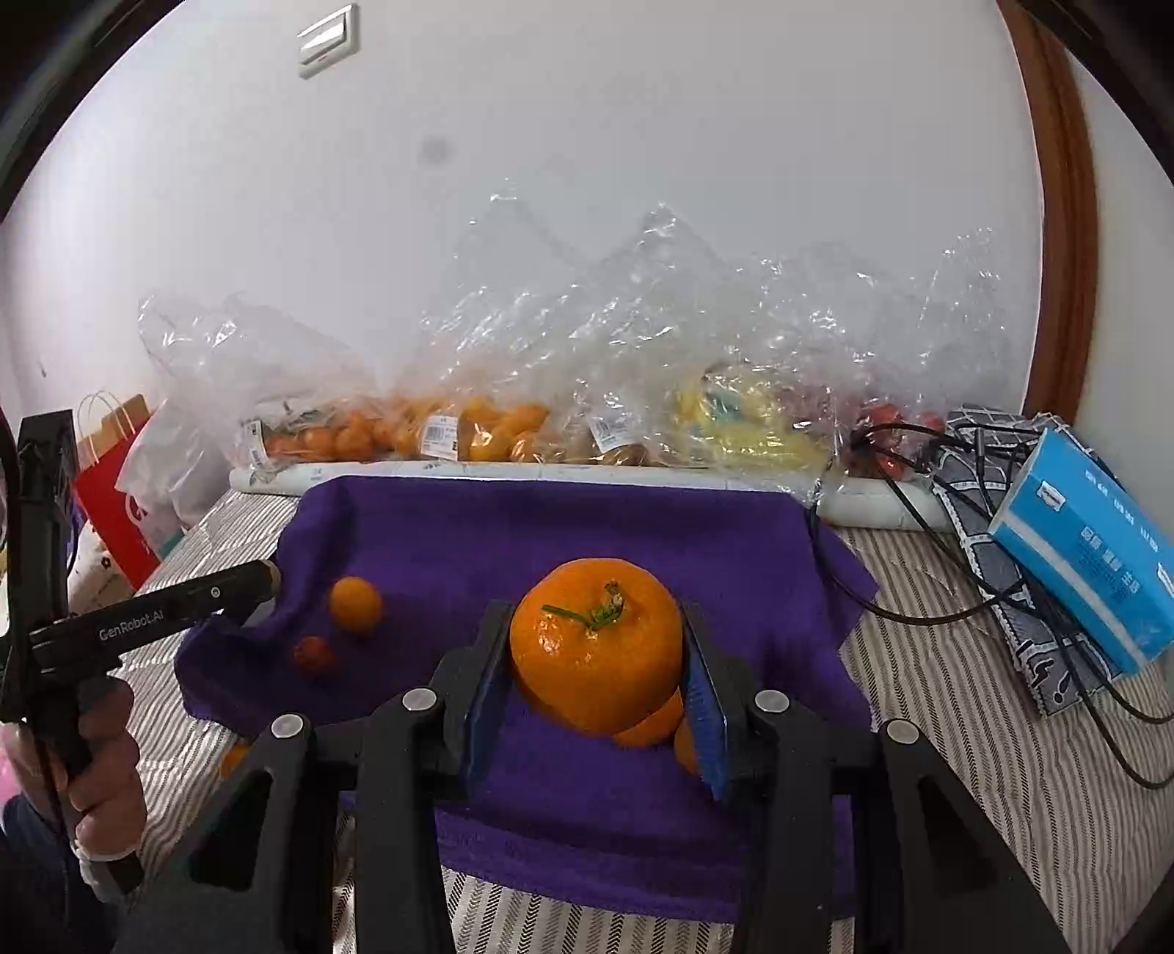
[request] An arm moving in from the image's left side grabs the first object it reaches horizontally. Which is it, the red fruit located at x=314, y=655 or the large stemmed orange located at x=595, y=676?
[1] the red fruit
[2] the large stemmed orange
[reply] 1
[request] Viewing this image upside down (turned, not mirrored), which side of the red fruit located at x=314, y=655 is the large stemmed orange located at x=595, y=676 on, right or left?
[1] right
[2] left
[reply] 2
